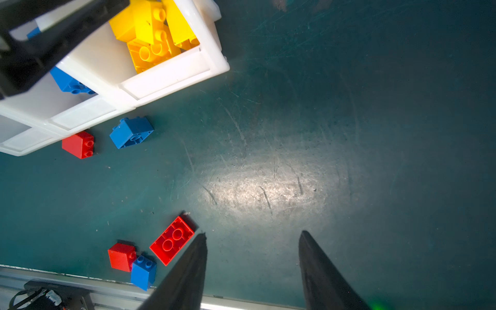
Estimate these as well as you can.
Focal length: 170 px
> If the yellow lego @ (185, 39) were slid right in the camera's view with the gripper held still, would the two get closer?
yes
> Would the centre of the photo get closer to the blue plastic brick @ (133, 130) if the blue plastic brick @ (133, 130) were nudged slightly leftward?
no
